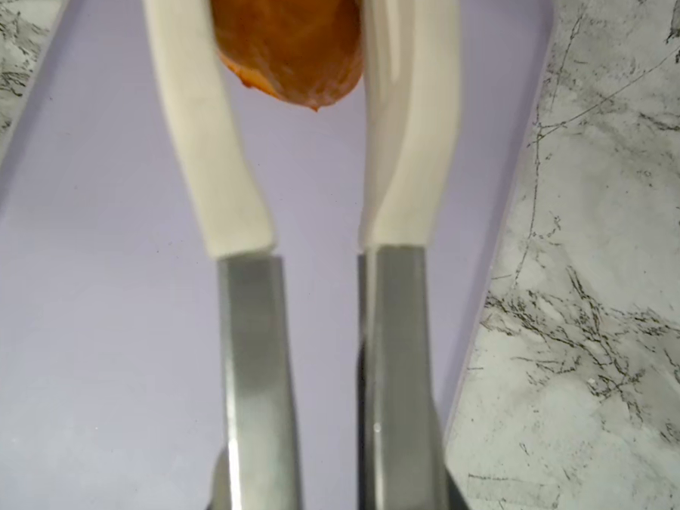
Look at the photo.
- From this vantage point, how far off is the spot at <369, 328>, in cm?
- Roughly 7.0 cm from the viewpoint.
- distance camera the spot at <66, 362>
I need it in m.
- About 0.275 m from the camera.
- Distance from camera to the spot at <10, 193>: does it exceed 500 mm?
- no
